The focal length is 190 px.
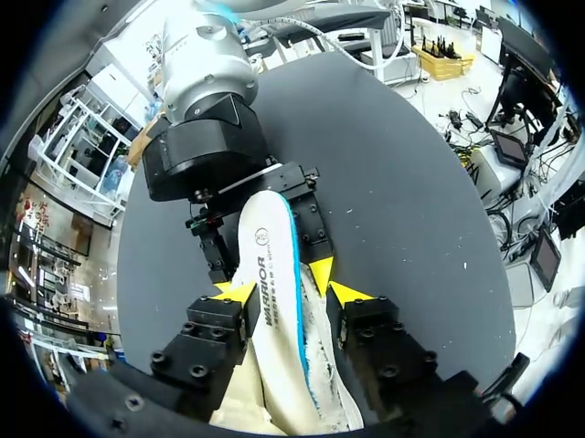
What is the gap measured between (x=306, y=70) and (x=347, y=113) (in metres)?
0.193

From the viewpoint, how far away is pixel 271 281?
0.403ft

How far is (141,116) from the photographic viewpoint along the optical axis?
2484mm

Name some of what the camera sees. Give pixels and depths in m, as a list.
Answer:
- cream shoe (324, 373): 0.104 m
- white insole (267, 265): 0.126 m

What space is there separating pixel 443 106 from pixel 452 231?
163.5 cm

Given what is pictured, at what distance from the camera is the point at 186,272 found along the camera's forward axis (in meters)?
0.225

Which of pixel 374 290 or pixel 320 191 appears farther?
pixel 320 191

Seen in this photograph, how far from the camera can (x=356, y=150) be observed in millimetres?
210

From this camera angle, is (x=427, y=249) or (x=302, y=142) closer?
(x=427, y=249)

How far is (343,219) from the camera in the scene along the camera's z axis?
0.185m

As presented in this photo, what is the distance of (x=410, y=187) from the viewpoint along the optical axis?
0.566 ft

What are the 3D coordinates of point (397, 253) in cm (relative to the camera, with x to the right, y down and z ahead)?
(9.3, 3.6, 15.5)

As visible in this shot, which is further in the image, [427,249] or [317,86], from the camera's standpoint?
[317,86]

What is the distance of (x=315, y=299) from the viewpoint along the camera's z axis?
0.133 meters

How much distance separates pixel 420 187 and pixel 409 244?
6.2 centimetres

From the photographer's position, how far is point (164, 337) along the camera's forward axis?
0.649ft

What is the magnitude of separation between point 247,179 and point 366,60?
1.642m

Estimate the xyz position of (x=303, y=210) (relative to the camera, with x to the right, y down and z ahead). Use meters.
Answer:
(0.006, -0.003, 0.142)
